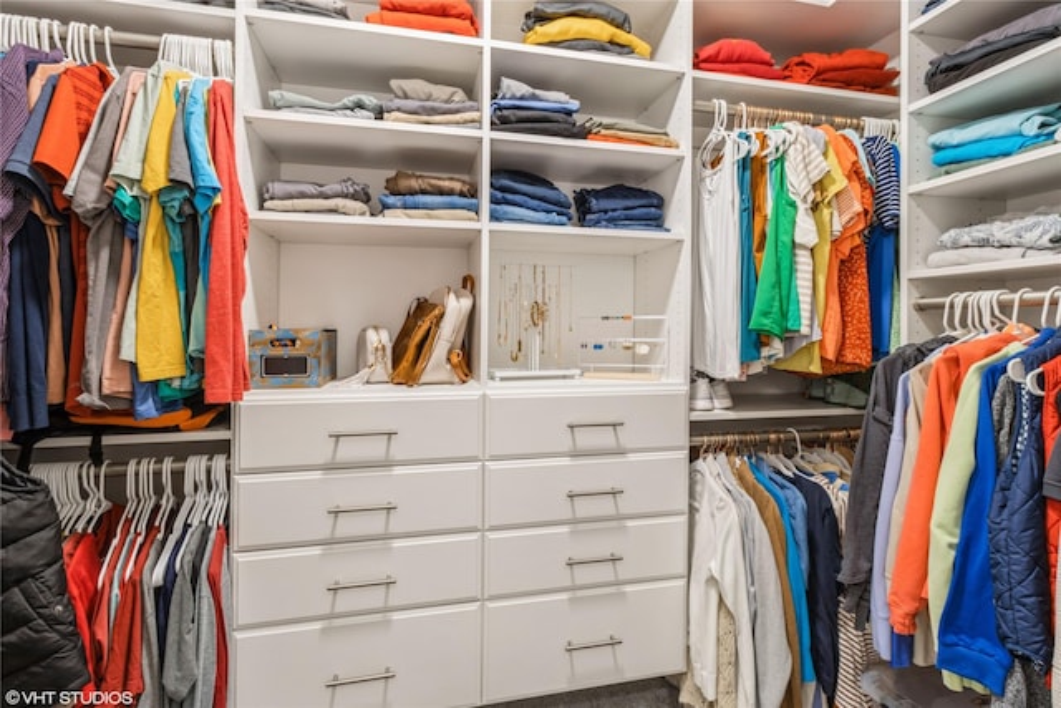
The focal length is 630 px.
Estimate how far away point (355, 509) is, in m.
1.564
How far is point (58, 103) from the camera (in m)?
1.308
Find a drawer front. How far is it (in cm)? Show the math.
Location: (355, 577)
Edge pixels: (236, 591), (478, 564)
Size in the image = √((478 - 236)² + (591 - 564)²) = 244 px
Physical size ≈ 61.2 cm
Distance from the camera = focal length · physical size / size in the image = 630 · 61.2 / 244 = 158.0 cm
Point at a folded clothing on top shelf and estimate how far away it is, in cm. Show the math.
Location: (844, 70)
Edge pixels: (781, 67), (897, 75)
Size in the image = √((897 - 781)² + (75 - 67)²) = 116 px
Physical size ≈ 36.2 cm
Distance from the camera = focal length · physical size / size in the image = 630 · 36.2 / 116 = 196.6 cm
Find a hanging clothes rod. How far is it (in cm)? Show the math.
Location: (786, 115)
Edge pixels: (693, 106), (897, 123)
Size in the image = √((897 - 693)² + (123 - 106)²) = 205 px
Physical size ≈ 62.6 cm
Distance from the camera = focal length · physical size / size in the image = 630 · 62.6 / 205 = 192.4 cm
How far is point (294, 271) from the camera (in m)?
1.903
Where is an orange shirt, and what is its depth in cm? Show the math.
Location: (929, 475)
Edge pixels: (896, 630), (962, 342)
Size in the image = √((962 - 896)² + (630 - 342)²) = 295 px
Physical size ≈ 63.5 cm
Distance from the camera = focal length · physical size / size in the image = 630 · 63.5 / 295 = 135.6 cm
